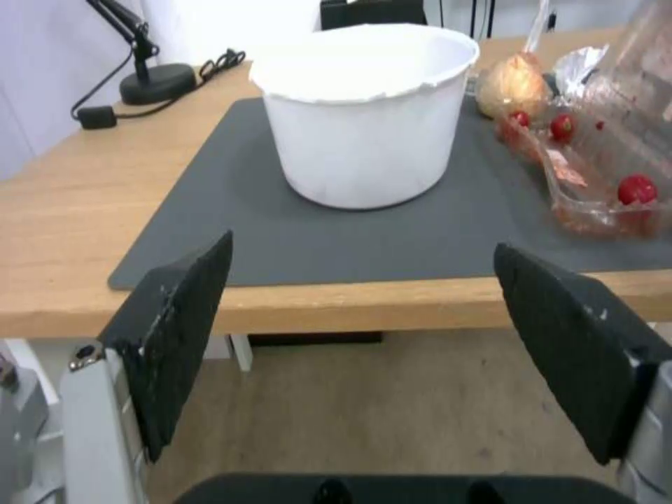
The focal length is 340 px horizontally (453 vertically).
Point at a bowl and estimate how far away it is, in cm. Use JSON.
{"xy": [364, 118], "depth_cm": 27.3}
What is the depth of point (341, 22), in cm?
66.7
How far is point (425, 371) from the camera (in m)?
1.14
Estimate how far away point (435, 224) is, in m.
0.31
